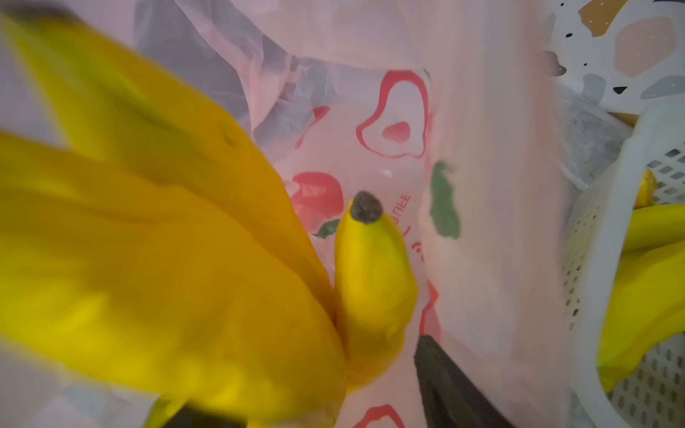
How far does the arm still need to advance before the fingertips are even with the white basket at [590, 256]? Reply in plain English.
Answer: Looks like 7.5 centimetres.
Give the lateral move that would center the gripper on the white basket at [590, 256]. Reply in plain English.
Answer: 17.5 centimetres to the right, approximately.
